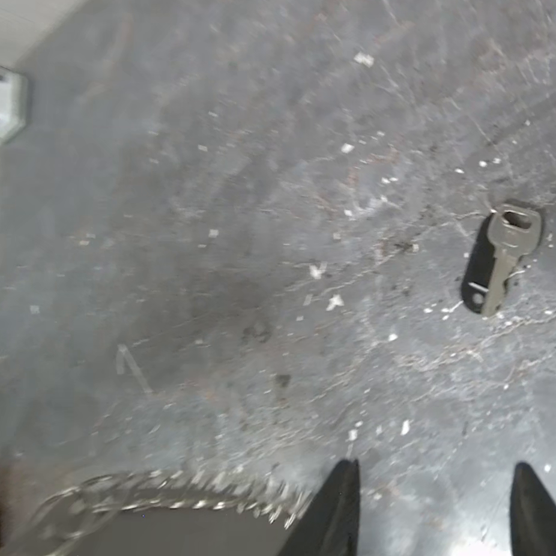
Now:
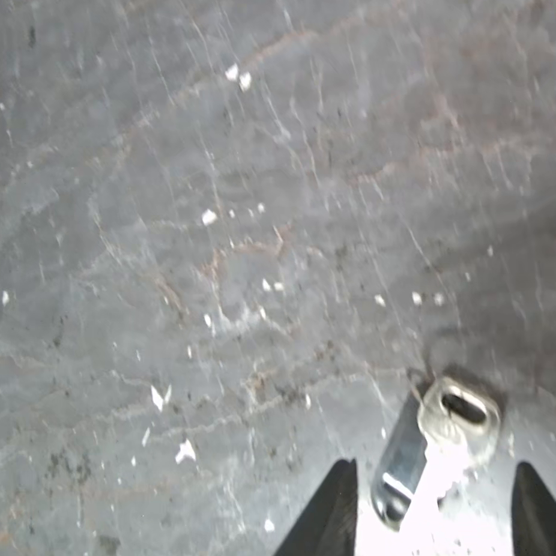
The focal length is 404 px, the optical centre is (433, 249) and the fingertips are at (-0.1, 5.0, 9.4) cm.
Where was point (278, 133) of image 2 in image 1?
[390, 86]
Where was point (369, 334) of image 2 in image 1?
[453, 194]
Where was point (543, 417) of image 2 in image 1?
out of view
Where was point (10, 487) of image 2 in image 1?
[215, 359]
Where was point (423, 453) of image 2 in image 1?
[492, 256]
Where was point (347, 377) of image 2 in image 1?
[441, 225]
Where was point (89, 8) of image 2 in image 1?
[269, 42]
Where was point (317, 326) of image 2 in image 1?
[420, 197]
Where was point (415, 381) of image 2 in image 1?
[485, 215]
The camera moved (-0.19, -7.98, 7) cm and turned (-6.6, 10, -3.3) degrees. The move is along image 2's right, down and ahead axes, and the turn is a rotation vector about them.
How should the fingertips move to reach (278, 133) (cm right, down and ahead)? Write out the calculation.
Same point in image 1: (390, 86)
Lens distortion: small, but non-square pixels can throw off triangulation
Depth by eye ~ 15.2 cm
Right of the camera ~ -5.8 cm
Down from the camera ~ -4.1 cm
From the fingertips = (right, down, depth) - fingertips = (-5.8, -4.1, 15.2) - (-0.1, 5.0, 9.4) = (-5.7, -9.1, 5.8) cm
Would closing now pinch that exact spot? no
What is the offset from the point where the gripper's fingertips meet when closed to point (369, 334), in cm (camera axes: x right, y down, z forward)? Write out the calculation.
Same point in image 1: (453, 194)
Lens distortion: small
Without the rotation = (453, 194) rotated by (6.6, -10, 3.3) degrees = (386, 144)
Shift in y = 144 - 334 = -190 px
Pixels from centre = 144 - 249 = -105 px
Depth = (focal length * move down - pixels from centre * move ahead) / shift = (404 * (-7.98) - (-105) * 7) / (-190) = (-3223.92 - (-735)) / (-190) = -2488.92 / (-190) = 13.1 cm
Right of the camera ~ -2.1 cm
Down from the camera ~ 2.6 cm
From the fingertips = (right, down, depth) - fingertips = (-2.1, 2.6, 13.1) - (-0.1, 5.0, 9.4) = (-2.0, -2.4, 3.7) cm
Would closing now pinch that exact spot? no
